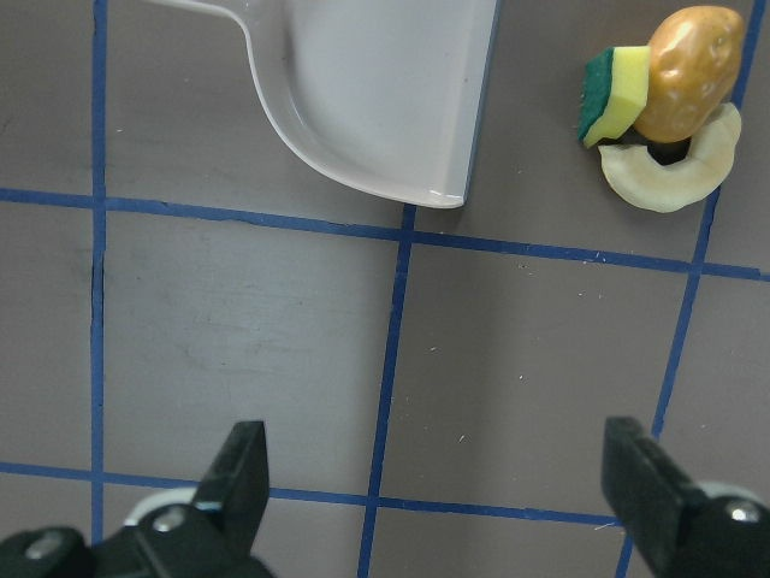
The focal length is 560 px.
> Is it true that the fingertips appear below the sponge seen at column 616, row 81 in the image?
yes
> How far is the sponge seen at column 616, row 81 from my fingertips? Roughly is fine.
13 in
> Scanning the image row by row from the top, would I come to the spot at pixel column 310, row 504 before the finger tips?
no
